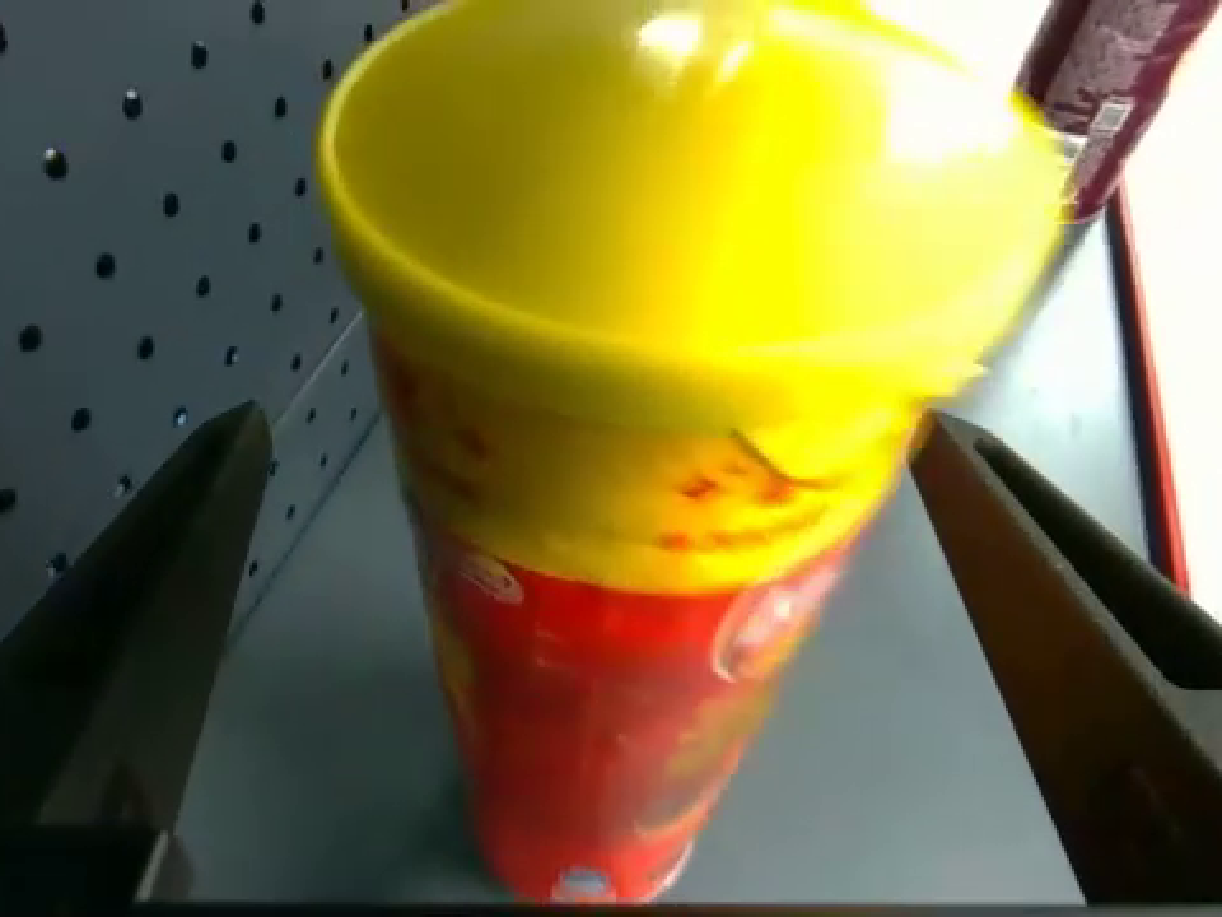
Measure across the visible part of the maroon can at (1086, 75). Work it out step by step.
True size: about 6.4 cm
Opposite edges: (1034, 45), (1153, 114)
Size in pixels = sqrt((1153 - 1034)^2 + (114 - 45)^2) = 138 px
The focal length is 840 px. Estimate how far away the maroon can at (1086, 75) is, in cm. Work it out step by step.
Depth = focal length * true size / size in pixels = 840 * 6.4 / 138 = 39.0 cm
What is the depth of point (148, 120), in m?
0.194
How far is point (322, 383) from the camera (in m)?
0.299
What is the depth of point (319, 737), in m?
0.260
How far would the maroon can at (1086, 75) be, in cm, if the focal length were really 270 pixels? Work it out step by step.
Depth = focal length * true size / size in pixels = 270 * 6.4 / 138 = 12.5 cm
